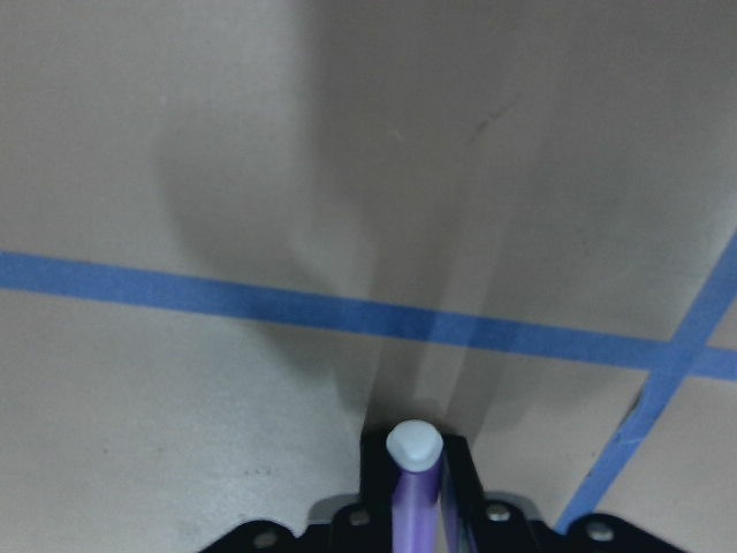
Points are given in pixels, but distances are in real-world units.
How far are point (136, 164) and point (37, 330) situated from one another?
0.183 feet

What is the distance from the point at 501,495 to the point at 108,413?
0.110m

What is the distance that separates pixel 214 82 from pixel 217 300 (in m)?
0.053

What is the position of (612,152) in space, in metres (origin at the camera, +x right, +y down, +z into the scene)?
(0.053, -0.028, 0.119)

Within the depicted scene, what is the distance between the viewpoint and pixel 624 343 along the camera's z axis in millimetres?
148

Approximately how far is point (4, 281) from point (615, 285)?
0.152 meters

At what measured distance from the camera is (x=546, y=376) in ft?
0.502

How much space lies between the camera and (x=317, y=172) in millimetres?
118

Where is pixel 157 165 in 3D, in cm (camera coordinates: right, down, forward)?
(-4.6, -2.5, 11.6)

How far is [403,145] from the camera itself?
0.380 ft

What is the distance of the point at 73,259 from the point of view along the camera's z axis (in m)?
0.127

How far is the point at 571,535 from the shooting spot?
0.338ft

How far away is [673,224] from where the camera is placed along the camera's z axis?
12.9cm

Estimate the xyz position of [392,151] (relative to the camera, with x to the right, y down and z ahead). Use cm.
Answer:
(0.4, -2.8, 11.6)

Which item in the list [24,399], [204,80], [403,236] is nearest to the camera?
[204,80]

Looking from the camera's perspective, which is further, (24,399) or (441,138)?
(24,399)

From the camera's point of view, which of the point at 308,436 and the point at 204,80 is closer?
the point at 204,80

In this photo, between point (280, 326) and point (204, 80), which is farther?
point (280, 326)

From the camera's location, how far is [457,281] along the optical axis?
5.31 inches

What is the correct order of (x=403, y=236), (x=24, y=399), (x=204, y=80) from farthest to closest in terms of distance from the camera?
1. (x=24, y=399)
2. (x=403, y=236)
3. (x=204, y=80)

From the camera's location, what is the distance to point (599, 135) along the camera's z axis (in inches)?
4.59

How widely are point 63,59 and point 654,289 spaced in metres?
0.146

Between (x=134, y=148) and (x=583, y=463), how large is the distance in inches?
6.31
